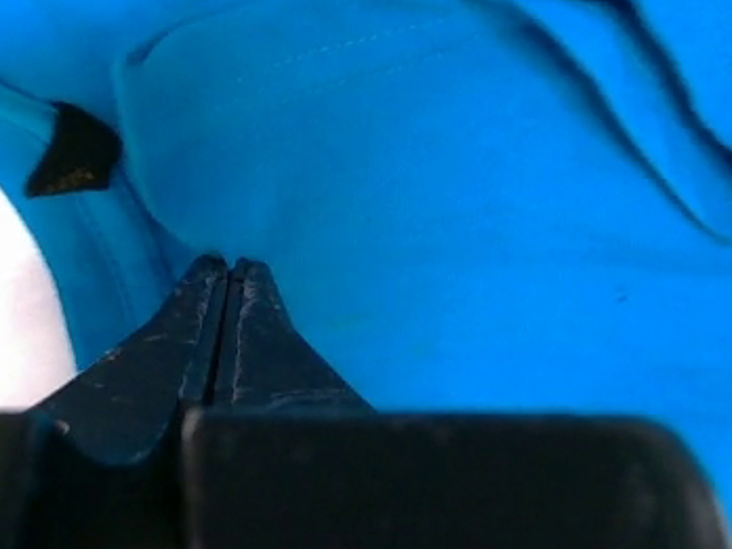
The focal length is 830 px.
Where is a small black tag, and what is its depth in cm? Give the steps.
Position in the image: (78, 163)
Opposite edges: (65, 191), (93, 117)
Apparent span = sqrt((93 - 65)**2 + (191 - 117)**2) = 79 px
Real span ~ 1.6 cm
Depth = focal length * real span / apparent span = 830 * 1.6 / 79 = 16.8 cm
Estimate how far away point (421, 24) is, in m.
0.159
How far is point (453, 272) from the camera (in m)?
0.174
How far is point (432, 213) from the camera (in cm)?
17.0
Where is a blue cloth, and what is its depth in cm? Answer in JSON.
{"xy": [510, 9], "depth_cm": 15.8}
